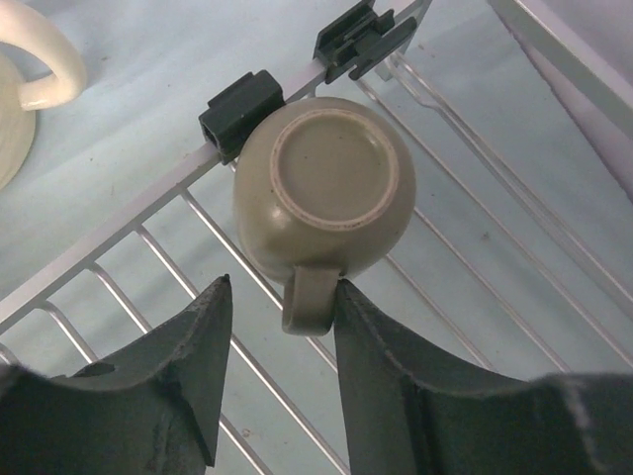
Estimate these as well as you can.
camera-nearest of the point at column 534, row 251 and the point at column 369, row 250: The point at column 369, row 250.
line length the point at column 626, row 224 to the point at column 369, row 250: 198 millimeters.
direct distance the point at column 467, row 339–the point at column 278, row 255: 135 millimeters.
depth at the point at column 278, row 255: 136 millimeters.
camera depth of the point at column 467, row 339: 225 millimeters.
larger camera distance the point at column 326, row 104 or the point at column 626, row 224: The point at column 626, row 224.
